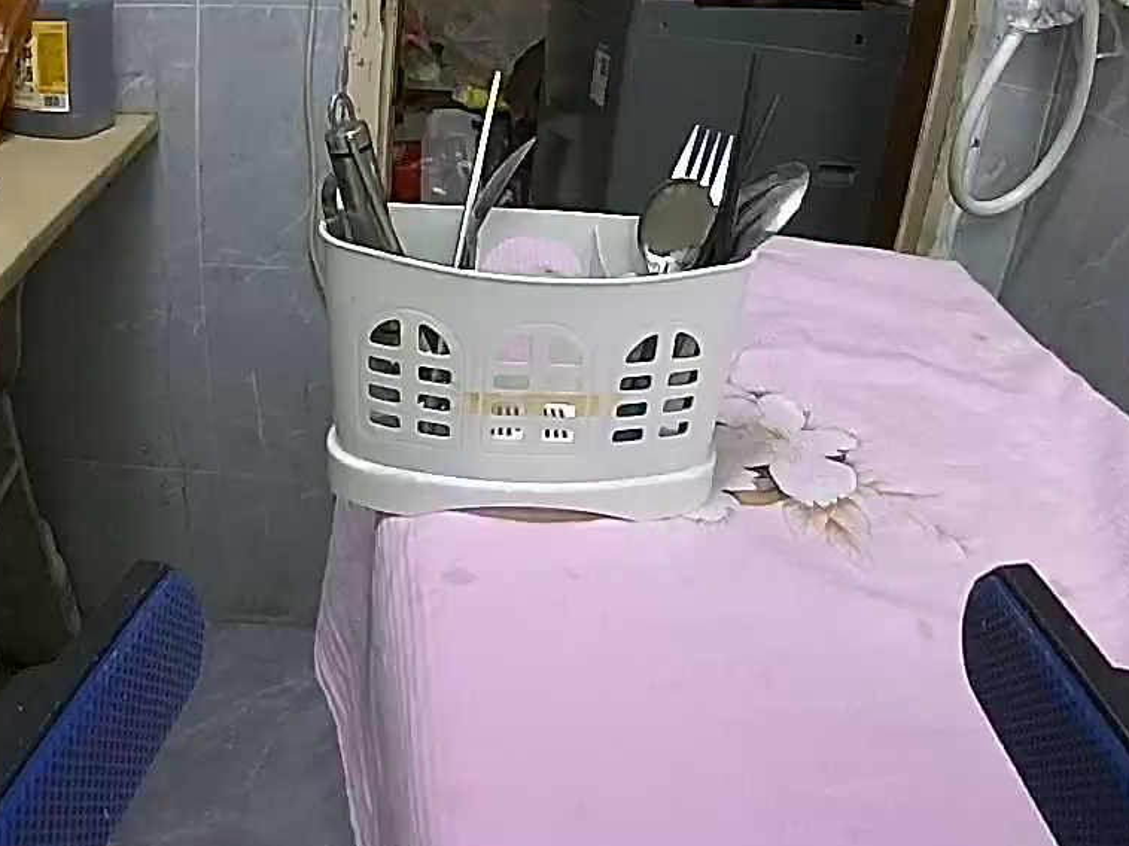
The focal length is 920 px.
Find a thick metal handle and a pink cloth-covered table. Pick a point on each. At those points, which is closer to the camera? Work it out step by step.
Thick metal handle: at (355, 180), depth ~ 36.2 cm
Pink cloth-covered table: at (748, 761), depth ~ 30.0 cm
Depths: 30.0 < 36.2
Closer: pink cloth-covered table
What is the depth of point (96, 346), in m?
0.992
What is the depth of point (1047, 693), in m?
0.083
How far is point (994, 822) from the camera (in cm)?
27.4
